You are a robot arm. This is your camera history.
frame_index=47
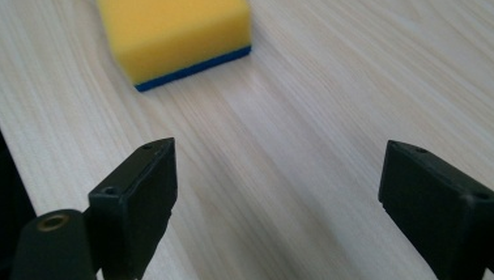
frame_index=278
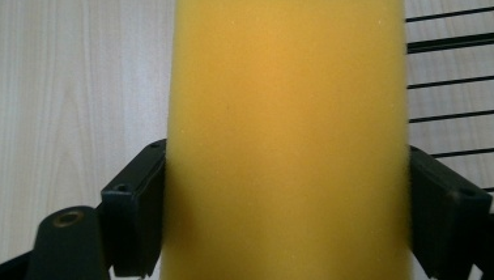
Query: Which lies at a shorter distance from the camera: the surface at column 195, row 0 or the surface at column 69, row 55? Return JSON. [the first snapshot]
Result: {"value": "surface at column 195, row 0"}
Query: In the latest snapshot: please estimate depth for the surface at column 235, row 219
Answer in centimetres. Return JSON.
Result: {"value_cm": 6.6}
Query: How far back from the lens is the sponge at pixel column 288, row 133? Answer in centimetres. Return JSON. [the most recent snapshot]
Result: {"value_cm": 6.6}
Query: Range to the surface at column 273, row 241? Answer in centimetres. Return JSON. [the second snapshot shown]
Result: {"value_cm": 6.5}
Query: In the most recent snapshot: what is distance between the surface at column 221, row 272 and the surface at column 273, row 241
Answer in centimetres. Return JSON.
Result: {"value_cm": 1.4}
